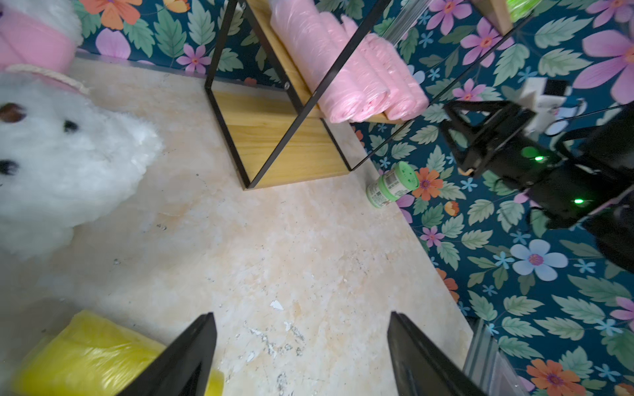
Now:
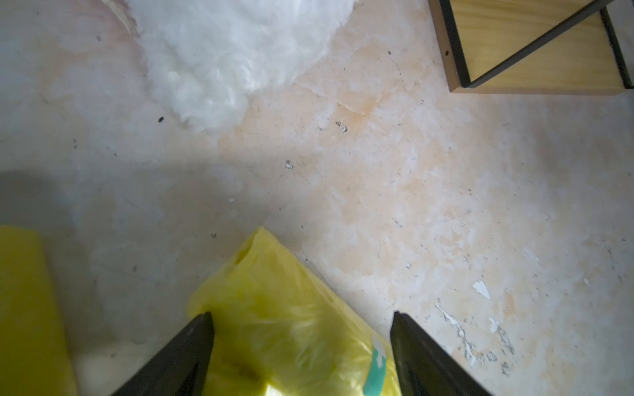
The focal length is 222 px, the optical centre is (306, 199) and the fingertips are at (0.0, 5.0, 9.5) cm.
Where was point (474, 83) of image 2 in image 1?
[251, 184]
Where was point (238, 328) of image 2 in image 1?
[53, 386]
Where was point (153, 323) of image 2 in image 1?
out of view
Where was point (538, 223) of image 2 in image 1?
[311, 254]
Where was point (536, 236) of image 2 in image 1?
[310, 262]
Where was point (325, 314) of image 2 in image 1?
[129, 350]
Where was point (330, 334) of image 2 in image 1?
[131, 360]
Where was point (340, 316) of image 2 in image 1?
[143, 349]
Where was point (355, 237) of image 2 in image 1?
[176, 298]
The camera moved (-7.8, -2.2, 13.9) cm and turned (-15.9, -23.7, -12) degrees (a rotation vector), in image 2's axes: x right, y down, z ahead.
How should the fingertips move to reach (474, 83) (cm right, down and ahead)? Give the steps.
Match in image 1: (251, 184)
Lens distortion: small
With the camera's turn undone = (251, 184) rotated by (15.9, 23.7, 12) degrees = (355, 117)
Parallax in x = 355 - 474 = -119 px
Pixels from centre = 355 - 306 = 49 px
Depth = (focal length * move right - pixels from centre * move ahead) / parallax = (222 * (-7.8) - 49 * 13.9) / (-119) = (-1731.6 - 681.1) / (-119) = -2412.7 / (-119) = 20.3 cm
Right of the camera: about 15.4 cm
Down from the camera: about -10.0 cm
Offset = (right, down, depth) - fingertips = (15.4, -10.0, 20.3) - (0.0, 5.0, 9.5) = (15.4, -15.0, 10.8) cm
Would closing now pinch that exact spot? no
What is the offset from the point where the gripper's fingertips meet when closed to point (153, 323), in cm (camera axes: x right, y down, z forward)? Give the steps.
Match in image 1: out of view, so can't triangulate
Depth by eye: about 12.6 cm
Right of the camera: about -8.7 cm
Down from the camera: about 6.6 cm
Offset = (right, down, depth) - fingertips = (-8.7, 6.6, 12.6) - (0.0, 5.0, 9.5) = (-8.7, 1.6, 3.1) cm
Would closing now pinch that exact spot? no
